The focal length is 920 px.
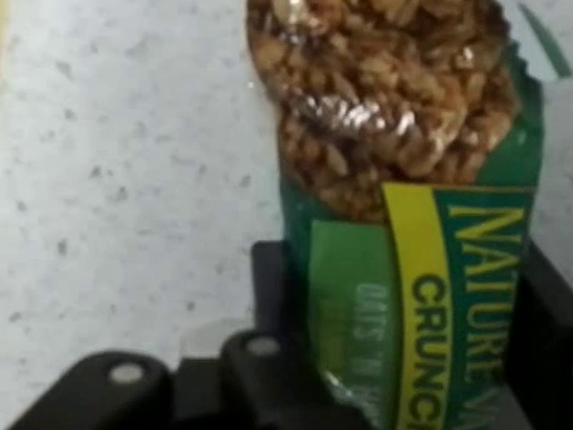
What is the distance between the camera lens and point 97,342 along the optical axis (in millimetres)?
180

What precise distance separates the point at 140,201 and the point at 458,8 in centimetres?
6.8

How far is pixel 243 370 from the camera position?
0.119 m

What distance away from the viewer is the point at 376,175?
137mm

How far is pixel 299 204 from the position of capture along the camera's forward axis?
14.2 cm

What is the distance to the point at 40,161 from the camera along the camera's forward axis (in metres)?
0.167

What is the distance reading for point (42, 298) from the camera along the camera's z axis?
17.6cm

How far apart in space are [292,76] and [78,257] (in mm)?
62

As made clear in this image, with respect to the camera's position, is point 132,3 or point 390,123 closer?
point 390,123

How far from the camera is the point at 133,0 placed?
158 millimetres

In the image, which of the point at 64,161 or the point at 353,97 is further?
the point at 64,161

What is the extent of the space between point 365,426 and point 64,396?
3.8 cm

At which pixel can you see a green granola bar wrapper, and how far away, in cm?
[407, 86], 13.5 cm

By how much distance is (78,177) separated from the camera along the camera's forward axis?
0.553ft

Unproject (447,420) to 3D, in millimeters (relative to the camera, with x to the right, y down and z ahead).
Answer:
(25, 33, 149)

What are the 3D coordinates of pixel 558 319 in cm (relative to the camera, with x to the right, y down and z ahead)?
(3.9, 1.5, 13.6)

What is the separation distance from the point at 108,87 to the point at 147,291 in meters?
0.040
